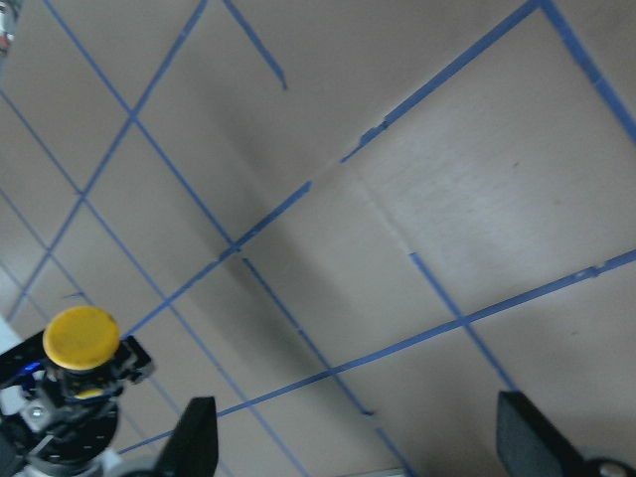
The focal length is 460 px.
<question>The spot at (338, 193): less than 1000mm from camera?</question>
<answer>yes</answer>
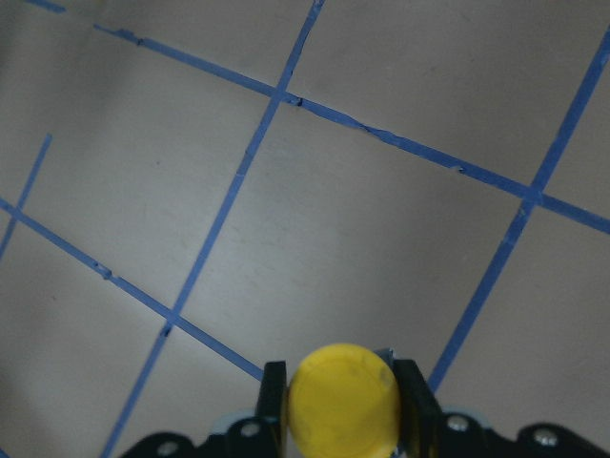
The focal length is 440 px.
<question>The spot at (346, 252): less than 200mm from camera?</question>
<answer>no</answer>
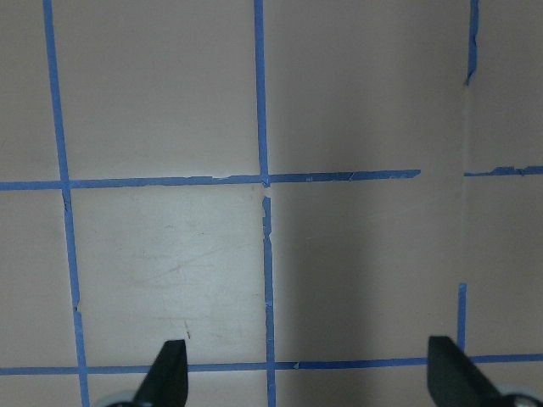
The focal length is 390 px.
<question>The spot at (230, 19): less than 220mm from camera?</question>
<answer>no</answer>
